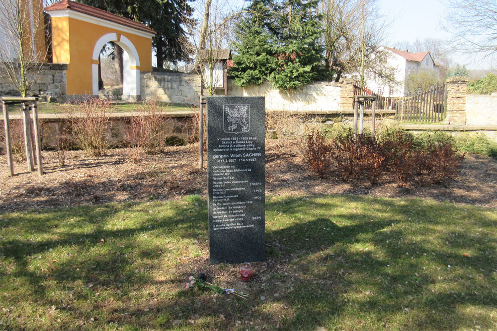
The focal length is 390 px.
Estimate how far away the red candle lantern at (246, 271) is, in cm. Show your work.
Edges: (246, 262), (246, 281)
Physical size ≈ 17.5 cm
Size in the image = 281 - 262 = 19 px
Depth = focal length × physical size / size in the image = 390 × 17.5 / 19 = 359.2 cm
